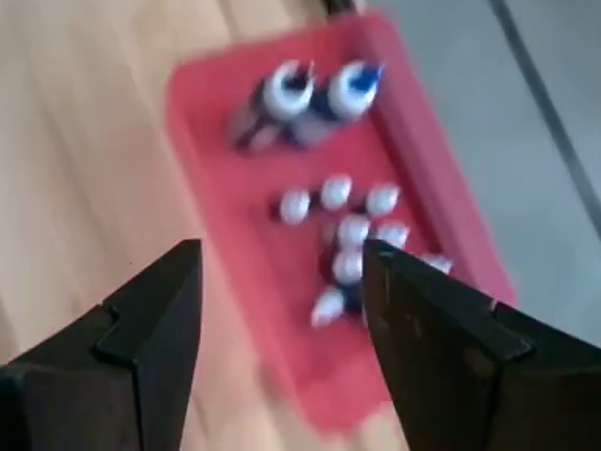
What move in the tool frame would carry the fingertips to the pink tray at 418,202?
Right: 13.6 centimetres, down: 11.4 centimetres, forward: 28.7 centimetres.
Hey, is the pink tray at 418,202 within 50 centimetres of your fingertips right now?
Yes.
